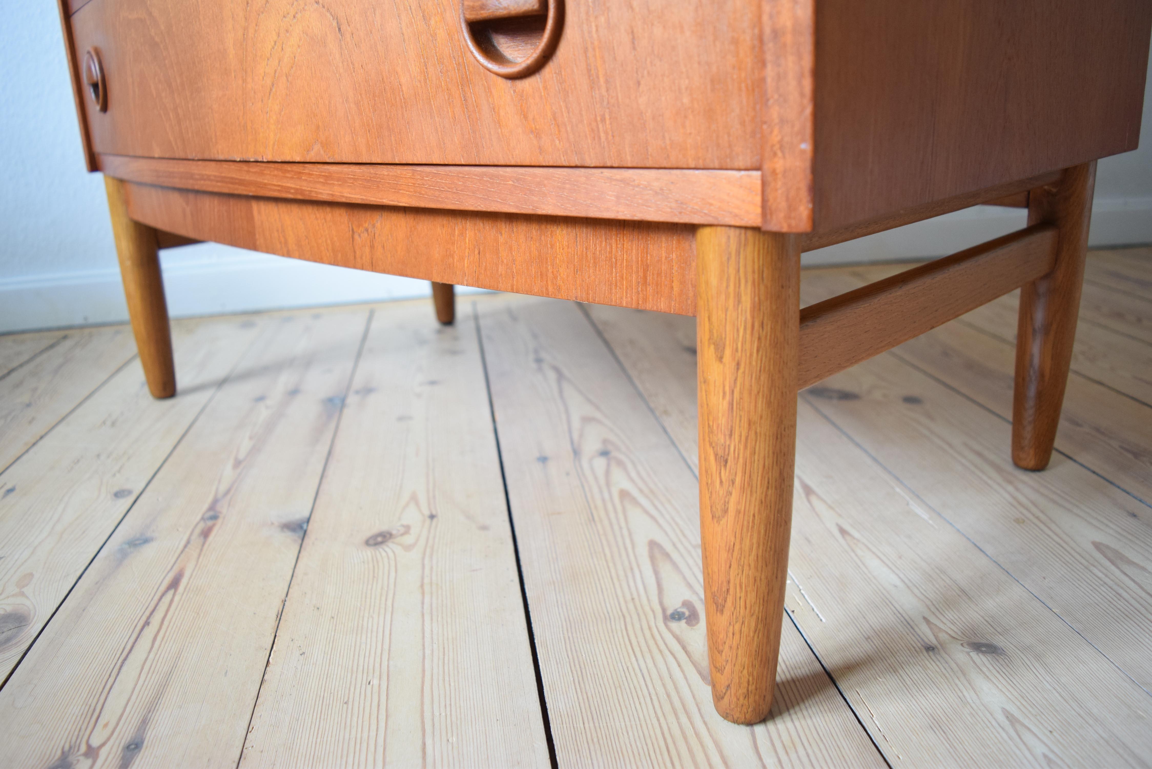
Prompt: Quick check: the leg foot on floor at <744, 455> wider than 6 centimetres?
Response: nope

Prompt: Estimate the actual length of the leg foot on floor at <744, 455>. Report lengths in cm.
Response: 23.3 centimetres

